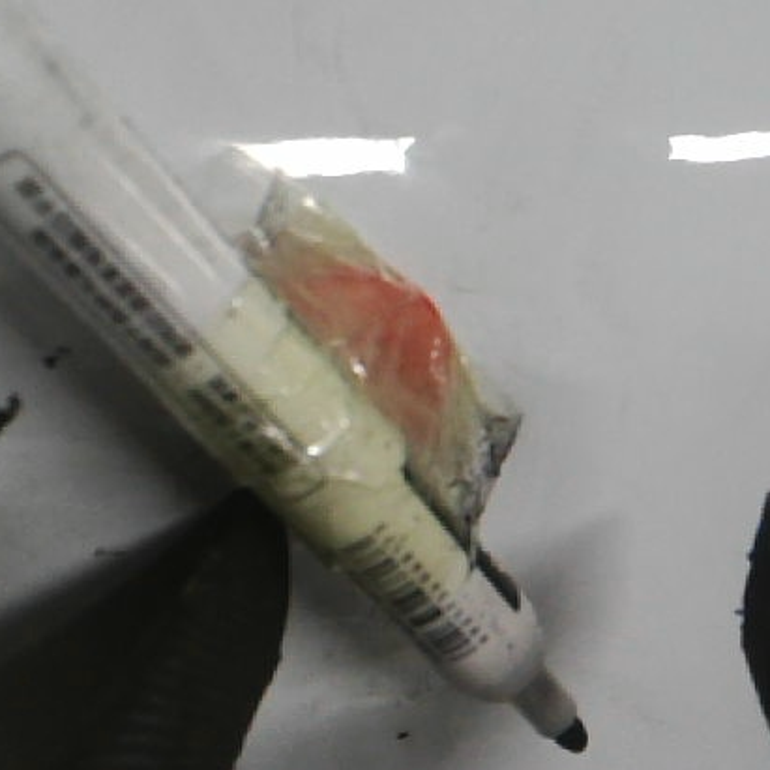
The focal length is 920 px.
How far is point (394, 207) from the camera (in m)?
0.12
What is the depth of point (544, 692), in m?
0.14
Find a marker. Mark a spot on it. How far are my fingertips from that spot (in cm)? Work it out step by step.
Where the fingertips would meet: pixel (514, 551), depth ≈ 11.6 cm
Marker: pixel (19, 133), depth ≈ 7.7 cm
Forward = object depth - fingertip depth = 7.7 - 11.6 = -3.9 cm
Right of the fingertips ≈ -4.1 cm
Down from the fingertips ≈ -4.6 cm
Straight-line distance = √(forward² + right² + down²) = √((-3.9)² + (-4.1)² + (-4.6)²) = 7.3 cm
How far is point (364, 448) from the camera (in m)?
0.10
